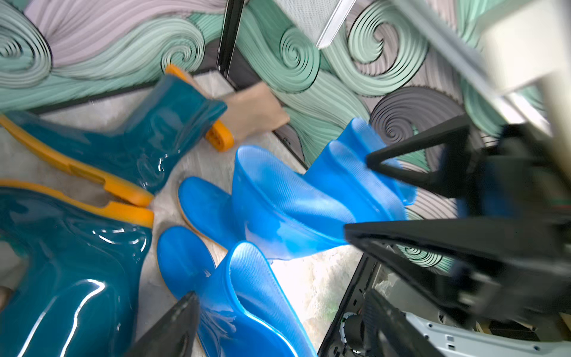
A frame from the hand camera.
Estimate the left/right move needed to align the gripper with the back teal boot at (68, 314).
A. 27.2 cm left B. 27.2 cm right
A
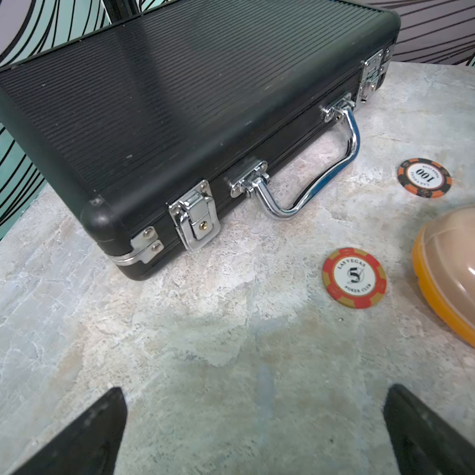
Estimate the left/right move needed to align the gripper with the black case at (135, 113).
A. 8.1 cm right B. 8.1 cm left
B
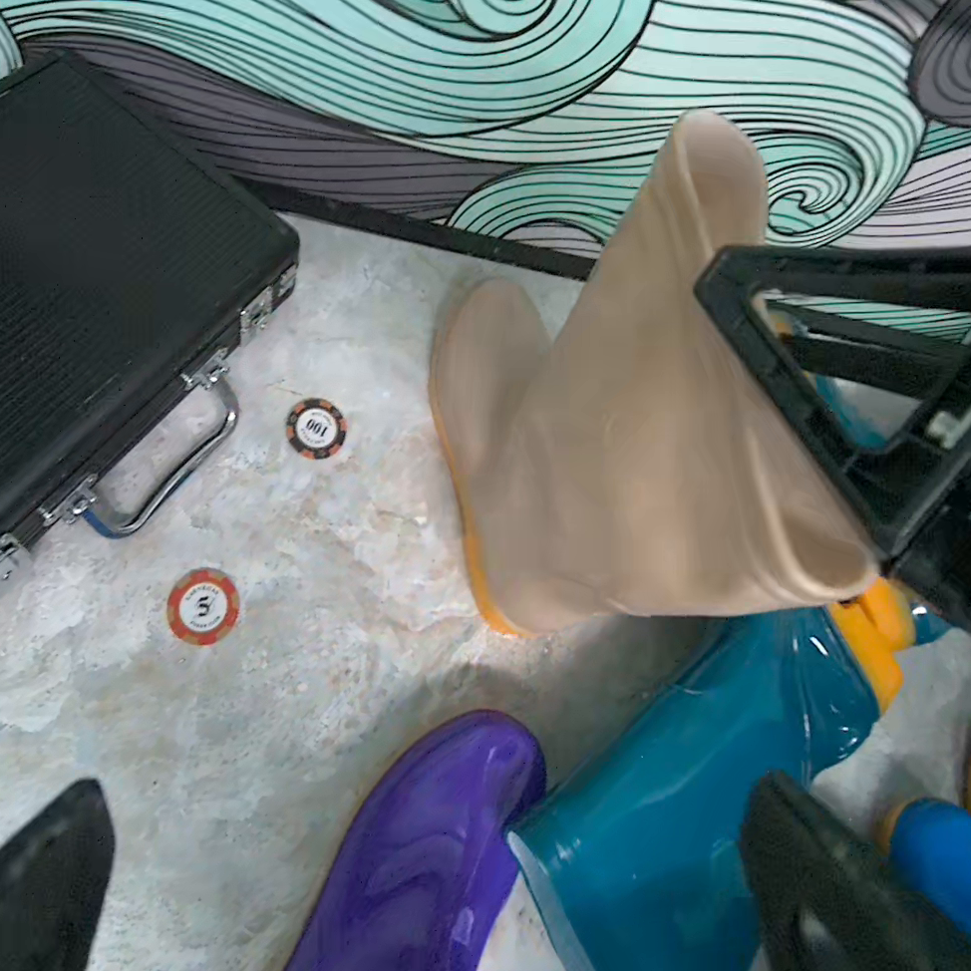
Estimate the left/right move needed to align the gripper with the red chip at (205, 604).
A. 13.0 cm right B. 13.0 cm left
B
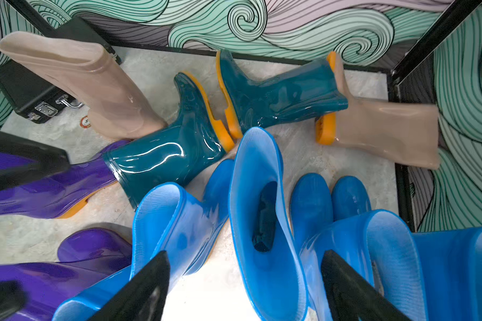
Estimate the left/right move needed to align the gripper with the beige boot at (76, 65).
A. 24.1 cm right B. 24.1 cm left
B
